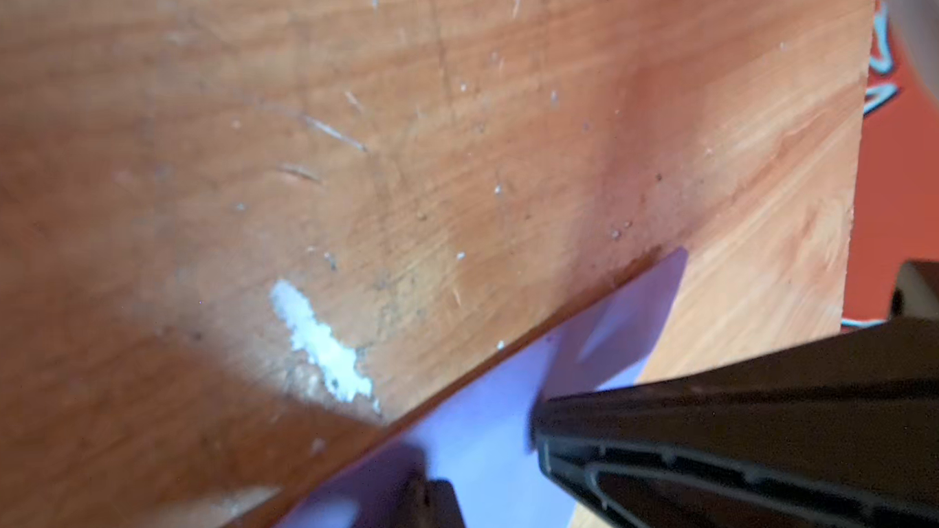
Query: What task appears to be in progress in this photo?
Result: The gripper appears to be reaching for or handling a flat purple item.
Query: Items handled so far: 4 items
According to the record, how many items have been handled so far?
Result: 4 items
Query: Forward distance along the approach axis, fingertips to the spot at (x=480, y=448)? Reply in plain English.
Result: Ignoring sideways offset, the spot at (x=480, y=448) is ahead of the fingertips along the gripper's axis by 1.5 centimetres.
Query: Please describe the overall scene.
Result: A scuffed brown wooden surface fills most of the view, with a flat purple item lying on it beneath dark gripper parts. A whitish patch stands out on the surface at the lower left. A red area with pale markings is visible along the right side.
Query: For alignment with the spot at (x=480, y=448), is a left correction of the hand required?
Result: No
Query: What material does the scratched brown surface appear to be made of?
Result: Wood
